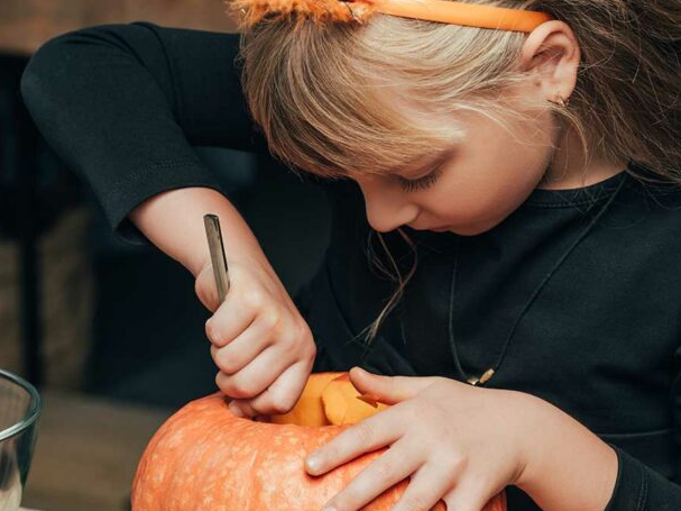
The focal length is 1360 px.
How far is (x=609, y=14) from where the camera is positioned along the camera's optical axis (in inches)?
36.8

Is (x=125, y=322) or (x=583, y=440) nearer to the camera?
(x=583, y=440)

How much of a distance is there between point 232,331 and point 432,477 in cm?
17

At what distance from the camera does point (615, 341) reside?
1.01m

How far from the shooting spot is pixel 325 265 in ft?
4.02

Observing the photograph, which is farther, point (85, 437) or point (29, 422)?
point (85, 437)

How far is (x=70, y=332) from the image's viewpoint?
8.66 ft

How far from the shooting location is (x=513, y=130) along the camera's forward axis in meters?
0.91

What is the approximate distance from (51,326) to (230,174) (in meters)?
0.49

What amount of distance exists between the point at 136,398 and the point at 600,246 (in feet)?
5.90

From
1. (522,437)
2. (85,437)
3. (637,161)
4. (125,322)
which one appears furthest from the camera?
(125,322)

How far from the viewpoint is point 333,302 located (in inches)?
46.8

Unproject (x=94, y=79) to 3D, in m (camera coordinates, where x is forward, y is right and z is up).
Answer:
(1.16, -0.21, 0.15)

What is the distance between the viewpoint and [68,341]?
2.64 m

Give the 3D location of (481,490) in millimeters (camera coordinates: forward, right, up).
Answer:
(790, 83, -137)

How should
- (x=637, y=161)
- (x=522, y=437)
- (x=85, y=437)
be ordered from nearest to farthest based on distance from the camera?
1. (x=522, y=437)
2. (x=637, y=161)
3. (x=85, y=437)

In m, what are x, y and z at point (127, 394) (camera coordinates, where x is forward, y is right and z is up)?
(2.70, -0.42, -0.28)

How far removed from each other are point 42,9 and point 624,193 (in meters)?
1.23

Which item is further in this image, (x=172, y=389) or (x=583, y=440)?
(x=172, y=389)

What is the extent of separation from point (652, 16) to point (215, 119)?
0.42m

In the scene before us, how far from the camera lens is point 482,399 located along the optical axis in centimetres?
83

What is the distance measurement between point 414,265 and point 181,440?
12.9 inches

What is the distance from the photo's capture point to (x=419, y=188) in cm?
91
